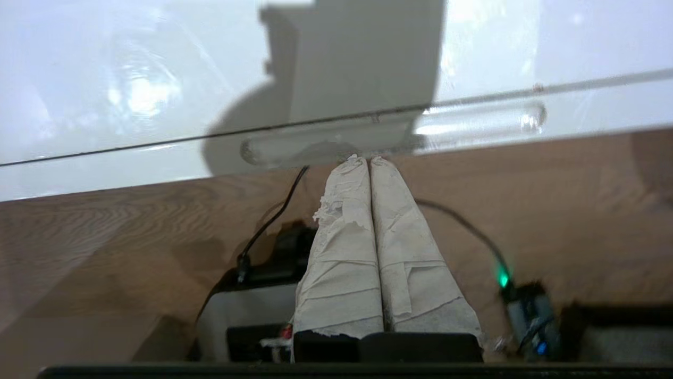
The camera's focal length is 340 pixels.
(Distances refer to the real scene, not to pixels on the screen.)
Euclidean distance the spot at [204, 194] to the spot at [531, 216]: 0.789 m
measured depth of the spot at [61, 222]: 0.975 m
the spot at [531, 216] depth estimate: 0.784 m
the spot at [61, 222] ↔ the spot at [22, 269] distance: 0.275 m
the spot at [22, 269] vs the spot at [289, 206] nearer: the spot at [289, 206]
